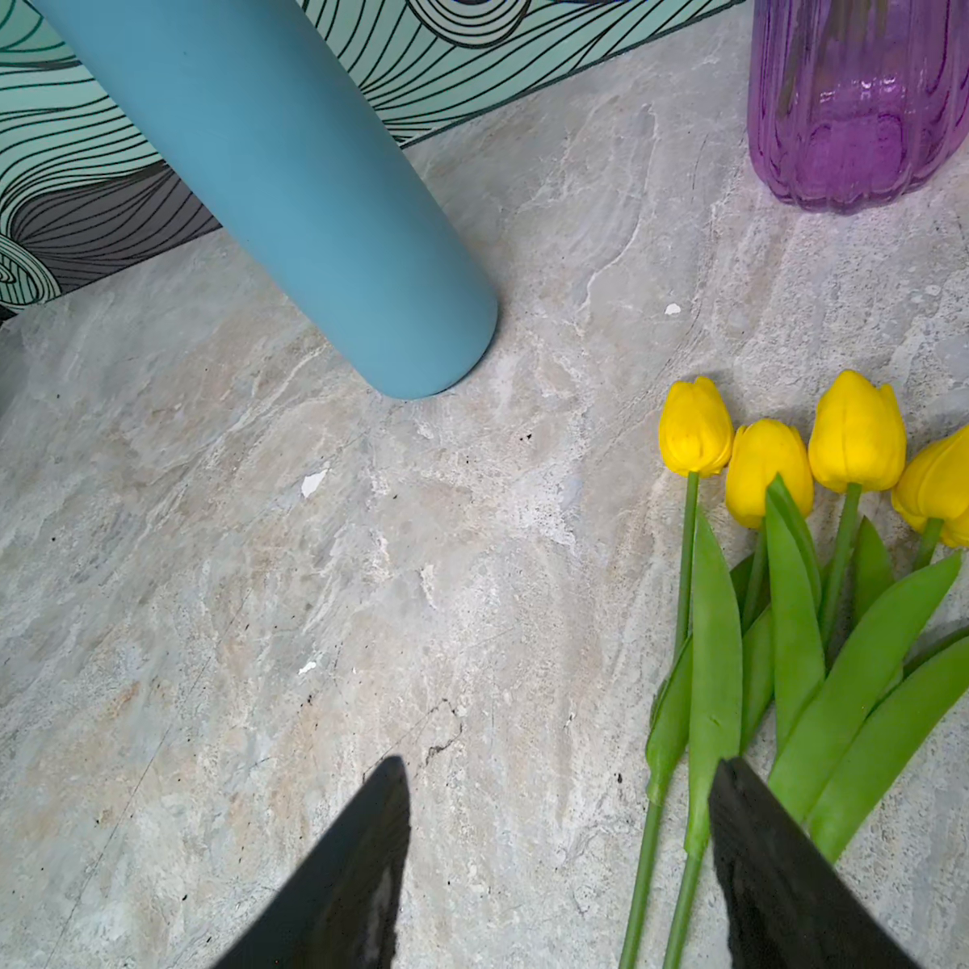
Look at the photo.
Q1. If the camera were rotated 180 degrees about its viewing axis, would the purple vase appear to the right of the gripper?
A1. no

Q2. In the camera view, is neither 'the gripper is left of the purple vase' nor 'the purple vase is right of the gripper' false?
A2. yes

